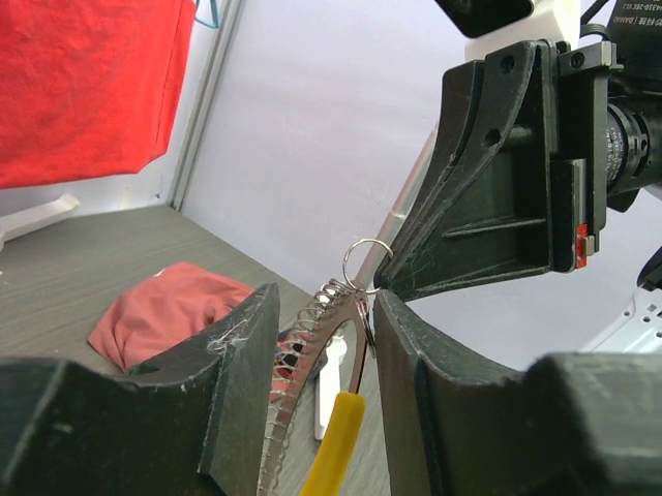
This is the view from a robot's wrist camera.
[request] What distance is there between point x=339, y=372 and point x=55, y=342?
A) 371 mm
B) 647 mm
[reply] A) 371 mm
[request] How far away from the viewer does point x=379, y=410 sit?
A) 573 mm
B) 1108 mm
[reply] A) 573 mm
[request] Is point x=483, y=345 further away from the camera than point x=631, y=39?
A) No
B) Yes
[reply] B) Yes
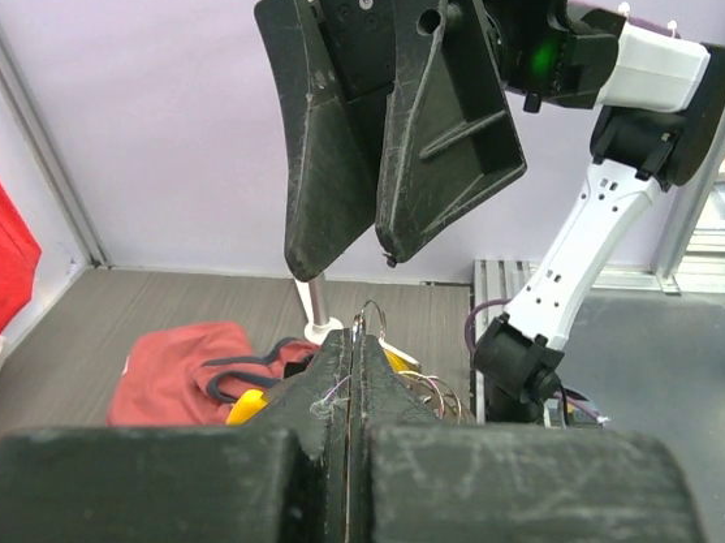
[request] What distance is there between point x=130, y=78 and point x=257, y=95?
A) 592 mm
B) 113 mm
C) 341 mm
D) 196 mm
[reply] D) 196 mm
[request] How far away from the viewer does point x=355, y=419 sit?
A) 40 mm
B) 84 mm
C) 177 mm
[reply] B) 84 mm
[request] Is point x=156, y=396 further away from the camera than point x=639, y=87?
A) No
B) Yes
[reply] B) Yes
